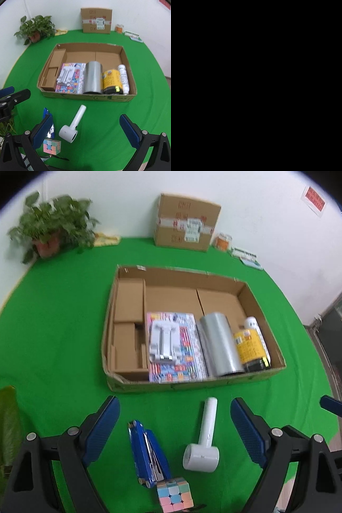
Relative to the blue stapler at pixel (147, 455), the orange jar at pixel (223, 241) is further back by 21.1 inches.
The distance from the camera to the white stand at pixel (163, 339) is 13.4 inches.
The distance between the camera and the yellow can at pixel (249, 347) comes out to 13.4 inches.
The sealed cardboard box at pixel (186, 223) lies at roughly 24.7 inches from the camera.
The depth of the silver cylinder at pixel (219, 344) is 13.2 inches.
